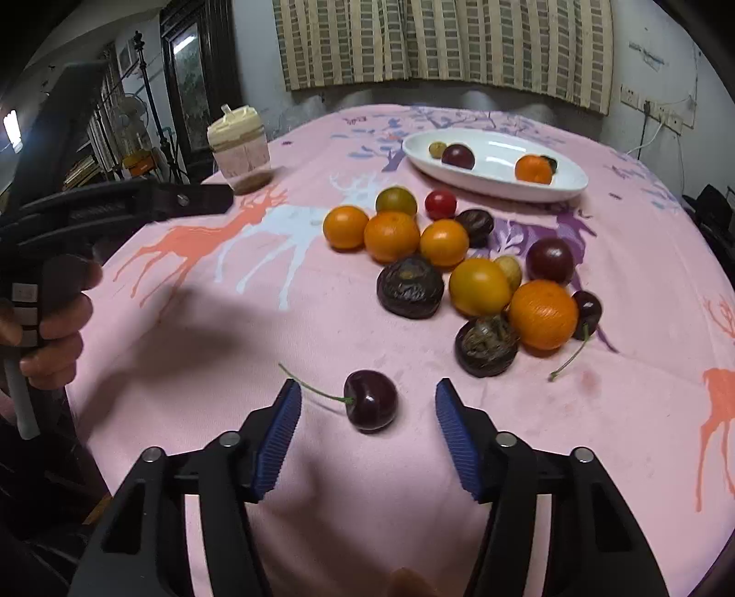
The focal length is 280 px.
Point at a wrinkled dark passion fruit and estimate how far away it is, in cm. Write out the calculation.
Location: (409, 289)
Opposite edges: (378, 275), (442, 296)
Size in pixels = sqrt((442 - 378)**2 + (296 - 275)**2) = 67 px
True size ~ 4.2 cm
Distance from the camera = focal length * true size / size in pixels = 280 * 4.2 / 67 = 17.6 cm
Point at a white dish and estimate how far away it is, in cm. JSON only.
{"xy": [496, 152], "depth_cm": 36.5}
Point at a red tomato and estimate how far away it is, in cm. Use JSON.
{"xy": [440, 204], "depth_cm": 24.0}
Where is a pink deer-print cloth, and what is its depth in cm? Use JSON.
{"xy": [202, 303], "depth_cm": 21.0}
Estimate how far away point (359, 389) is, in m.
0.13
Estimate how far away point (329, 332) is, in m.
0.18
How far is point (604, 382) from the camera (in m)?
0.12
